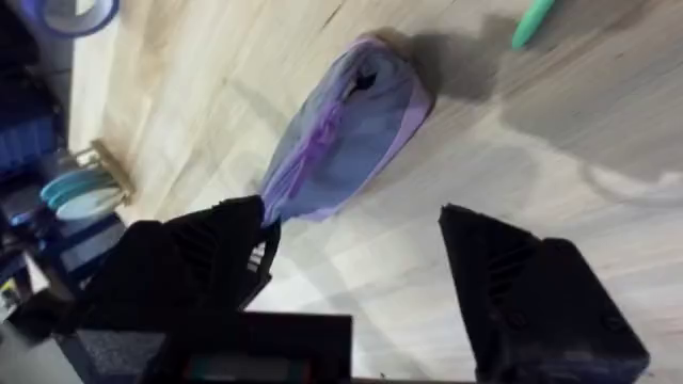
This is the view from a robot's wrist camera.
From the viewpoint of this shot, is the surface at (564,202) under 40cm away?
yes
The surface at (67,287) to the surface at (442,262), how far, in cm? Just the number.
198.7
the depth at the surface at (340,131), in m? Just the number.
0.276
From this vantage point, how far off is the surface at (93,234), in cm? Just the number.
211.7
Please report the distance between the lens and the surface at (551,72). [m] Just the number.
0.244
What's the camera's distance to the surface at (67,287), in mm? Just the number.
1778
